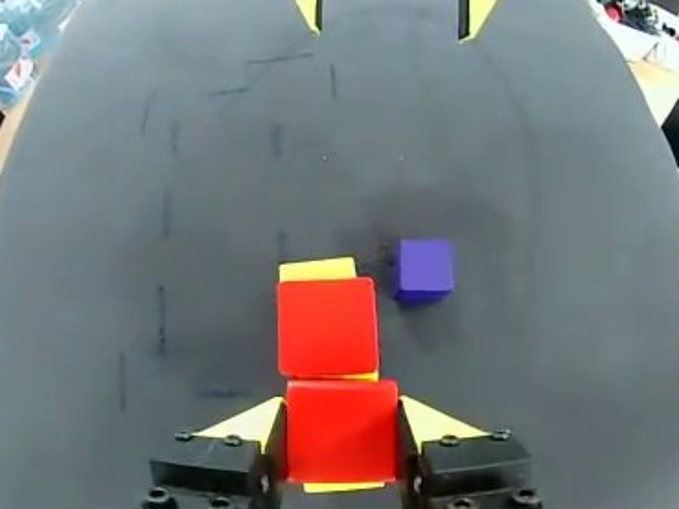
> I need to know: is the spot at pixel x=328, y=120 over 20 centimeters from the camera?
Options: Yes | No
Yes
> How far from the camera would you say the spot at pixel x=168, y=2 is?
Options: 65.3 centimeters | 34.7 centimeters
34.7 centimeters
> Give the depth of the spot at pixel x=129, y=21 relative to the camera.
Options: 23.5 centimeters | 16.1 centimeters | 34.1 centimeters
34.1 centimeters
